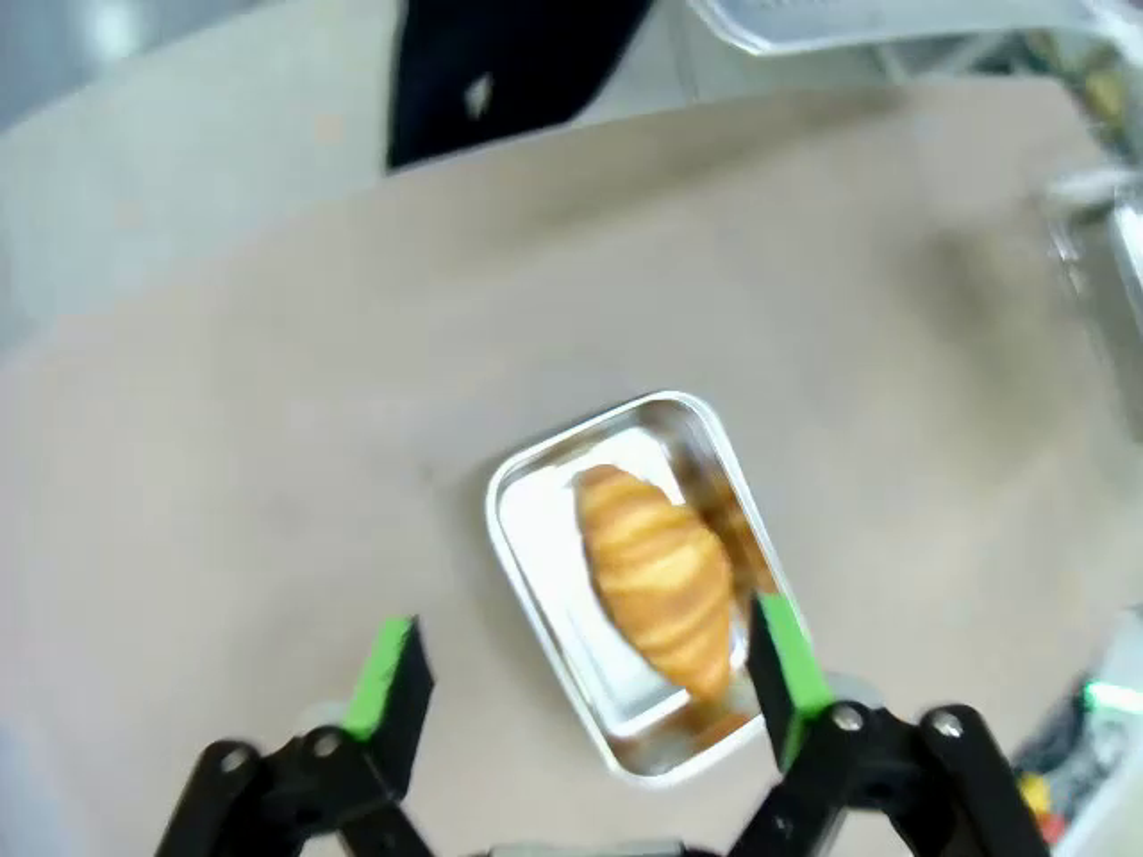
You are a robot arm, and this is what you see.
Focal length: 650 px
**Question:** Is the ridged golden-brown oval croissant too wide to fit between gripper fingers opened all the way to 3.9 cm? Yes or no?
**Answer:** yes

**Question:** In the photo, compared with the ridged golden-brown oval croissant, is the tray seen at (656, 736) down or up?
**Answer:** down

